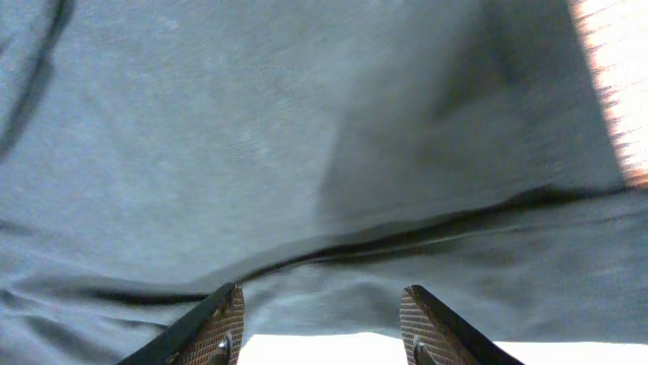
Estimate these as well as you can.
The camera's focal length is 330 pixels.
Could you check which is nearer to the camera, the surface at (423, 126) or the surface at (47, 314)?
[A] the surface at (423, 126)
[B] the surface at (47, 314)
A
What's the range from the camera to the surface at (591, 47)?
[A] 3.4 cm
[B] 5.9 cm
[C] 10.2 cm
C
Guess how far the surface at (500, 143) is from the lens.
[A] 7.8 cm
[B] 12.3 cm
B
